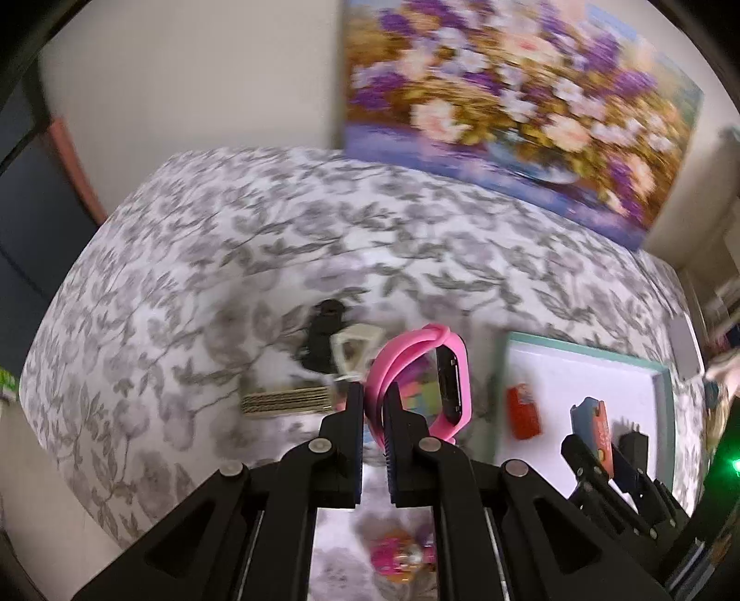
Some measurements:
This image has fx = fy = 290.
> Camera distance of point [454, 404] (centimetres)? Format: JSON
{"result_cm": 13.0}
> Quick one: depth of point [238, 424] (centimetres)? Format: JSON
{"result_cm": 23.0}
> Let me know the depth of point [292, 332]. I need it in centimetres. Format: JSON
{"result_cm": 27.7}
